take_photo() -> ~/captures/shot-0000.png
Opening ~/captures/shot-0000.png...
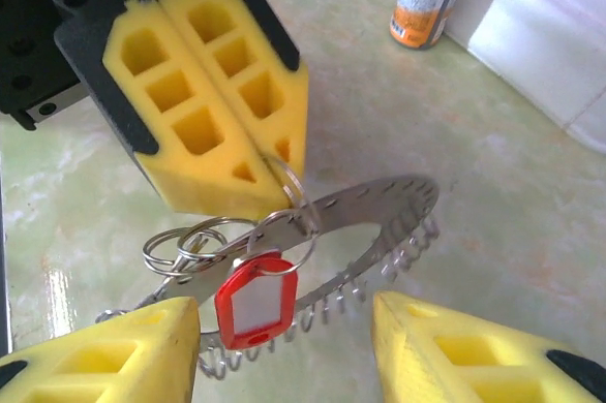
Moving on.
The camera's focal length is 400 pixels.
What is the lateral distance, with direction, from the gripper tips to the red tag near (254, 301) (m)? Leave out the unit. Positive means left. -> +0.008
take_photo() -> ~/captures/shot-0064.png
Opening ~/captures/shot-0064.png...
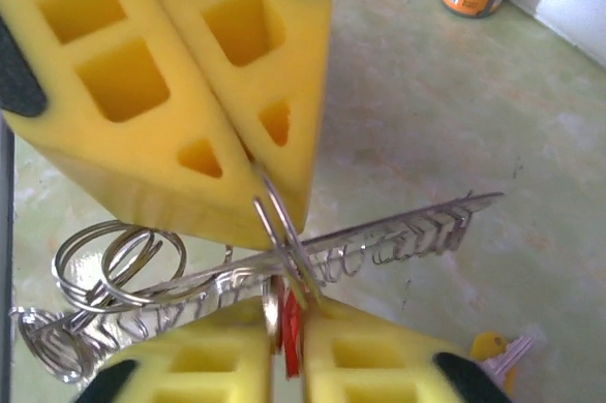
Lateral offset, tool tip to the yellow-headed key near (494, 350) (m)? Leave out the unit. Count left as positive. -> -0.114
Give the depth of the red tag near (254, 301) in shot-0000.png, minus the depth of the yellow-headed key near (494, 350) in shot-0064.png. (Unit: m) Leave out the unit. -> -0.105
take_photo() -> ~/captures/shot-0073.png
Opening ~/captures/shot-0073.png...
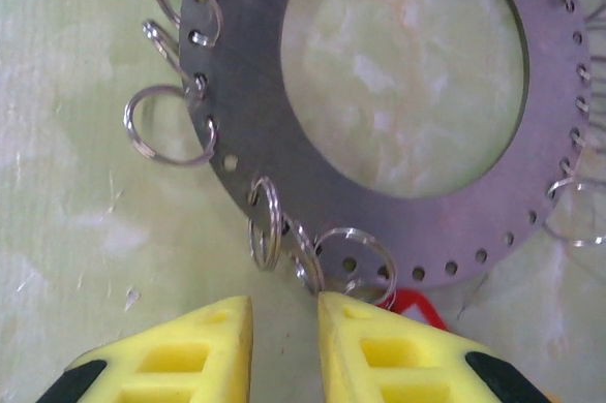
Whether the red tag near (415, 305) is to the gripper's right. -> yes
